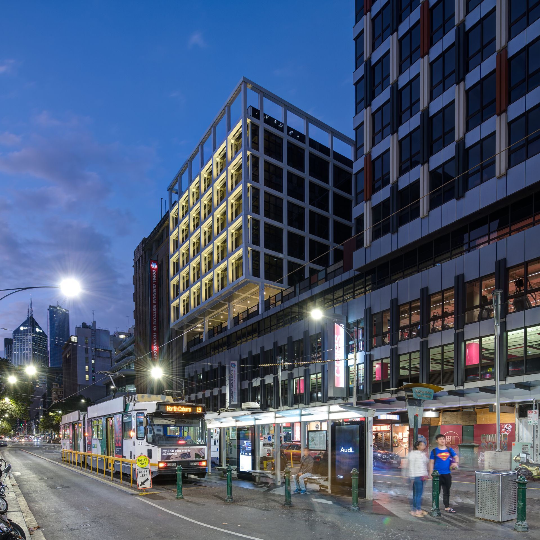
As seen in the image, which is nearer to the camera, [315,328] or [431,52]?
[431,52]

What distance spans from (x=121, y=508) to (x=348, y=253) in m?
32.4

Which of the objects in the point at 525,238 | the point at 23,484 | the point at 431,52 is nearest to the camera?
the point at 23,484

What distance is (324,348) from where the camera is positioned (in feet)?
151

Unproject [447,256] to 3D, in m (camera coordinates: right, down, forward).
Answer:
(10.77, -0.79, 34.06)

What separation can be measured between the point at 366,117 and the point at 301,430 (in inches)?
1135

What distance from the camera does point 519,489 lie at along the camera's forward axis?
37.2ft

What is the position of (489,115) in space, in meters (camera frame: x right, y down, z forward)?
(12.29, -8.65, 31.48)

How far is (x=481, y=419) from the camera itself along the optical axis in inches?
1355

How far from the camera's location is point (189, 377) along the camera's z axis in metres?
74.9

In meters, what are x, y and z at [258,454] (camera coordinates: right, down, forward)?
(-0.47, 7.51, 22.80)

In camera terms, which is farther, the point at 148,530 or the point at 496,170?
the point at 496,170

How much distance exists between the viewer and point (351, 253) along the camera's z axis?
4484 centimetres

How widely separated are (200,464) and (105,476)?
590 centimetres

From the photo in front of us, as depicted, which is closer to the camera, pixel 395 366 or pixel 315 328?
pixel 395 366

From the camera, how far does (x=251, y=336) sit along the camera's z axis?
2349 inches

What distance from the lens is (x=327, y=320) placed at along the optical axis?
44.7 metres

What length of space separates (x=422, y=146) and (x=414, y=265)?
7.65m

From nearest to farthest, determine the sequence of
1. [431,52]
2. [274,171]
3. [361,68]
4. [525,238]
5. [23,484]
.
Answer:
[23,484]
[525,238]
[431,52]
[361,68]
[274,171]

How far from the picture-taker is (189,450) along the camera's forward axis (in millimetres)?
22703

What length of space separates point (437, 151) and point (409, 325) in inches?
438

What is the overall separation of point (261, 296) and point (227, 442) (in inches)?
1169

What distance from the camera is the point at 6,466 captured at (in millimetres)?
18344
